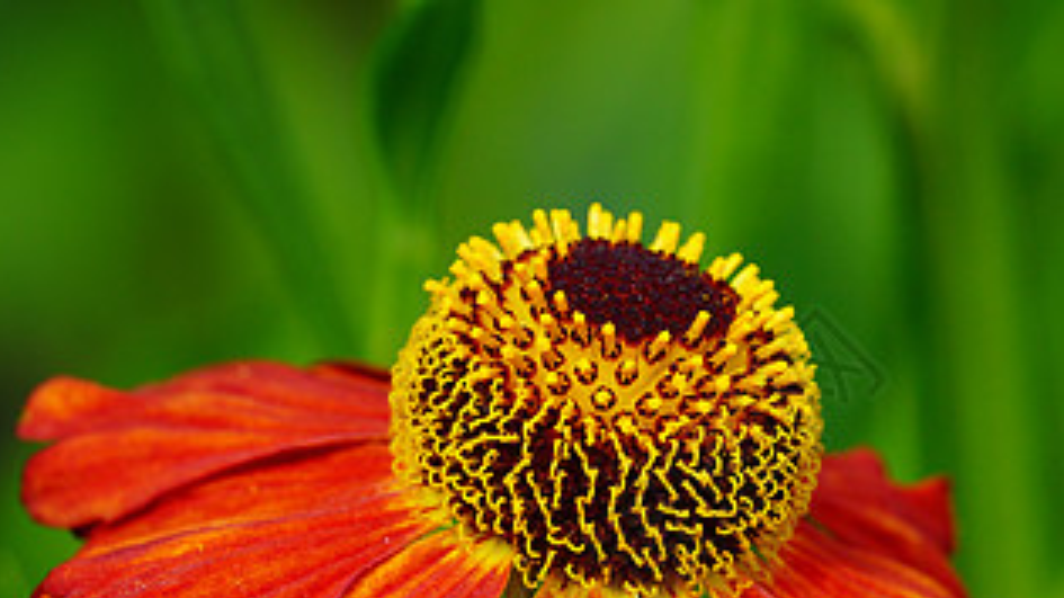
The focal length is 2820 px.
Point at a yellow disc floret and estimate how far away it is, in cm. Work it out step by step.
Position in the image: (609, 403)
Endpoints: (410, 342), (815, 471)
Size in pixels = √((815 - 410)² + (471 - 342)²) = 425 px
True size ≈ 1.9 cm
Distance = focal length · true size / size in pixels = 2820 · 1.9 / 425 = 12.6 cm
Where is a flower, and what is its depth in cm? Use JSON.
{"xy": [619, 592], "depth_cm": 12.7}
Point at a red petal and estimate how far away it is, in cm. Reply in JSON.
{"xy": [217, 589], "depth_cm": 12.1}
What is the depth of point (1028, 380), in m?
0.167
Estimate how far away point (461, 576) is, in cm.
12.6
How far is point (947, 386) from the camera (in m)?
0.166
